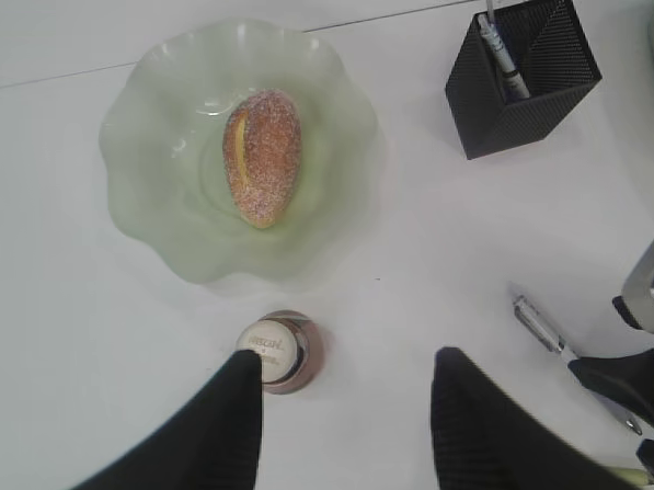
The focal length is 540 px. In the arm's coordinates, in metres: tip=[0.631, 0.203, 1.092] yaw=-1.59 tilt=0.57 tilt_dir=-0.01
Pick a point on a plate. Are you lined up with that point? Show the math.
Plate: at (162, 130)
Going straight down, the gripper lands at: (342, 365)
Error right in the picture: about -0.157 m
Error up in the picture: about 0.195 m
Picture right, in the arm's axes = (cos(yaw), sin(yaw)) = (cos(-1.59), sin(-1.59)) = (-0.019, -1.000)
Picture up, in the arm's axes = (-sin(yaw), cos(yaw)) = (1.000, -0.019)
Move = error right * picture right + error up * picture up = -0.157 * (-0.019, -1.000) + 0.195 * (1.000, -0.019) = (0.198, 0.153) m
Goal = tip + move = (0.631, 0.203) + (0.198, 0.153) = (0.829, 0.356) m
Distance to move = sqrt(0.198^2 + 0.153^2) = 0.250 m
Lined up (within 0.02 m)? 0.250 >= 0.02, so no
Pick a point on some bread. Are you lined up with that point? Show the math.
Bread: at (262, 145)
Going straight down, the gripper lands at: (342, 365)
Error right in the picture: about -0.063 m
Error up in the picture: about 0.165 m
Picture right, in the arm's axes = (cos(yaw), sin(yaw)) = (cos(-1.59), sin(-1.59)) = (-0.019, -1.000)
Picture up, in the arm's axes = (-sin(yaw), cos(yaw)) = (1.000, -0.019)
Move = error right * picture right + error up * picture up = -0.063 * (-0.019, -1.000) + 0.165 * (1.000, -0.019) = (0.166, 0.060) m
Goal = tip + move = (0.631, 0.203) + (0.166, 0.060) = (0.797, 0.263) m
Distance to move = sqrt(0.166^2 + 0.060^2) = 0.177 m
Lined up (within 0.02 m)? 0.177 >= 0.02, so no
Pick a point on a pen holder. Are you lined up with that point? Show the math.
Pen holder: at (541, 33)
Going straight down, the gripper lands at: (342, 365)
Error right in the picture: about 0.156 m
Error up in the picture: about 0.263 m
Picture right, in the arm's axes = (cos(yaw), sin(yaw)) = (cos(-1.59), sin(-1.59)) = (-0.019, -1.000)
Picture up, in the arm's axes = (-sin(yaw), cos(yaw)) = (1.000, -0.019)
Move = error right * picture right + error up * picture up = 0.156 * (-0.019, -1.000) + 0.263 * (1.000, -0.019) = (0.260, -0.161) m
Goal = tip + move = (0.631, 0.203) + (0.260, -0.161) = (0.891, 0.042) m
Distance to move = sqrt(0.260^2 + (-0.161)^2) = 0.306 m
Lined up (within 0.02 m)? 0.306 >= 0.02, so no
